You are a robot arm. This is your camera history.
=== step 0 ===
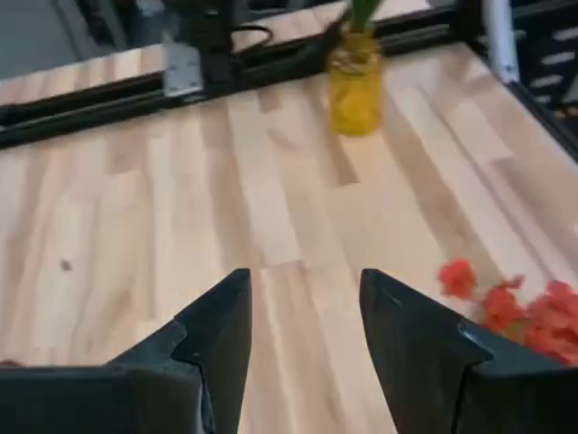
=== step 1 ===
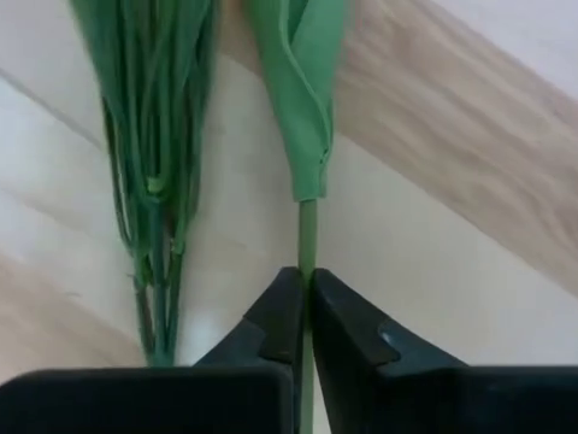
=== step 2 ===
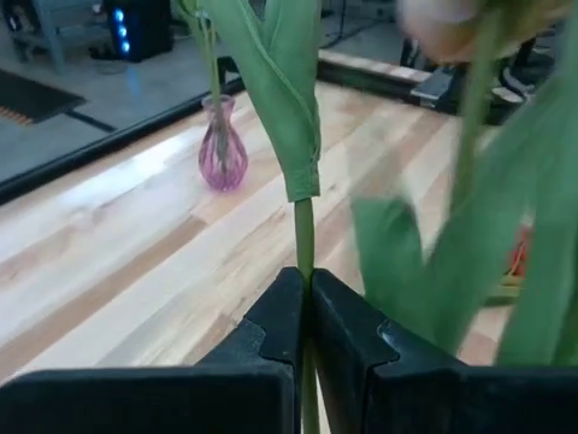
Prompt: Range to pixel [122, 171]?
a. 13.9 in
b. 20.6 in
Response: b

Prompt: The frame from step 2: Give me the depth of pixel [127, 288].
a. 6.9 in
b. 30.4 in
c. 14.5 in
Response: c

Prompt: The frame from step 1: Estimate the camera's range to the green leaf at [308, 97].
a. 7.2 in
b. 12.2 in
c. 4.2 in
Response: c

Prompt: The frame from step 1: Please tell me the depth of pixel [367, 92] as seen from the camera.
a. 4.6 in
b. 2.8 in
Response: a

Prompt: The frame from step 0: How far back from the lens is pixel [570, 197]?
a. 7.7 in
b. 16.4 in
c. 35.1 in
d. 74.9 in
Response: b

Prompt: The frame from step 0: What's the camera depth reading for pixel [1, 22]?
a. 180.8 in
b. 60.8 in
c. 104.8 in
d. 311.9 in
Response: c

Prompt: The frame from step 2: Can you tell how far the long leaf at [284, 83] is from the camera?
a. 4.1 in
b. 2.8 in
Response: a

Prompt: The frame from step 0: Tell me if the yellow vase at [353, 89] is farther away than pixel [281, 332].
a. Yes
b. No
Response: a

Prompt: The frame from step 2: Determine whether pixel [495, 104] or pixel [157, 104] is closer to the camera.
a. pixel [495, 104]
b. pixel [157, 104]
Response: a

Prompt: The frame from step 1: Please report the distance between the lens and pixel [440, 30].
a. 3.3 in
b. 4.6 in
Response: b

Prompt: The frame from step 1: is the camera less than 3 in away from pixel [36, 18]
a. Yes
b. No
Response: b

